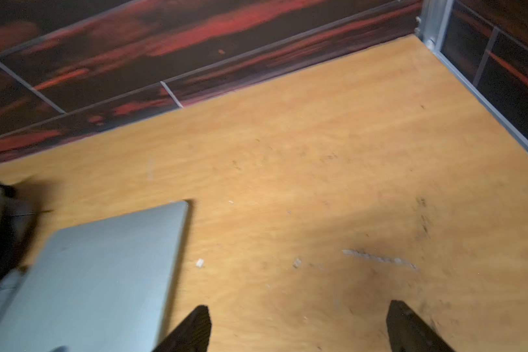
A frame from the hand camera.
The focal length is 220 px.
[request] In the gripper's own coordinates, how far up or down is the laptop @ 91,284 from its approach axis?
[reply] down by 118mm
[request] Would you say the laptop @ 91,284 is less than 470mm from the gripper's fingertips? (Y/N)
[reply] Y
